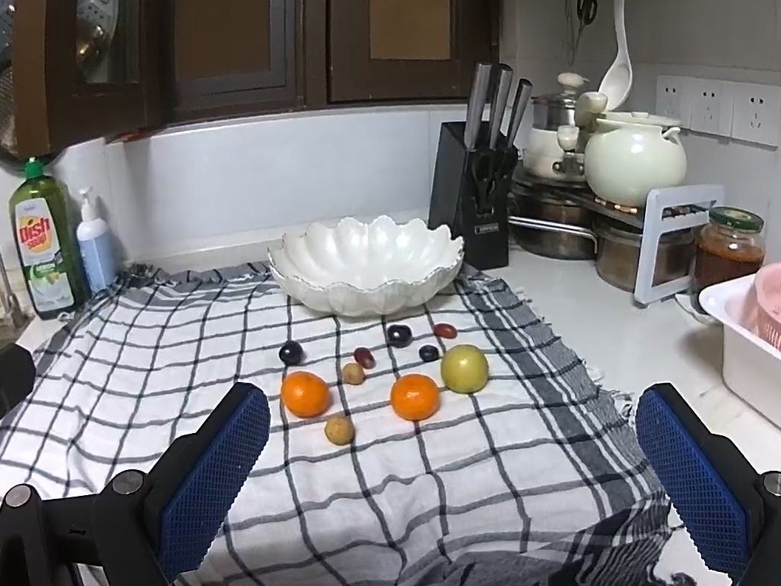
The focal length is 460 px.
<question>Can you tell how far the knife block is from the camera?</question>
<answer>69.9 centimeters</answer>
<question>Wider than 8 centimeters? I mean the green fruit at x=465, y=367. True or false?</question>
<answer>false</answer>
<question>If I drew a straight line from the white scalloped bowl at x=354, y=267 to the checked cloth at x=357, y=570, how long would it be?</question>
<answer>49.7 centimeters</answer>
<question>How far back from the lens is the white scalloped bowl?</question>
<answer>72.4 centimeters</answer>
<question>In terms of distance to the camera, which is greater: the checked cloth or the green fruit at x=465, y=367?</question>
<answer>the green fruit</answer>
